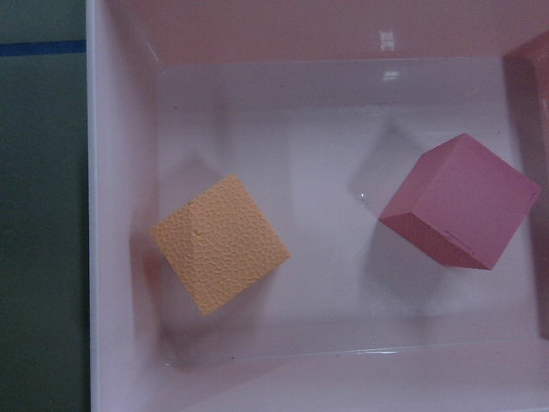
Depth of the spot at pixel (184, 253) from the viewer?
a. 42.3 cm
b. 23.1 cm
b
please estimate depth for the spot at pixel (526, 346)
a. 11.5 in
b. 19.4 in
a
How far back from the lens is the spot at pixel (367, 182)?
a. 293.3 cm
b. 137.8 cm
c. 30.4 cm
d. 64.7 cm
c
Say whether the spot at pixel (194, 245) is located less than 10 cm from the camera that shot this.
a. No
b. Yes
a
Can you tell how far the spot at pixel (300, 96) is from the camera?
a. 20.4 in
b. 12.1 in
b
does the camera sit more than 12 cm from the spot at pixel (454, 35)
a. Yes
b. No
a
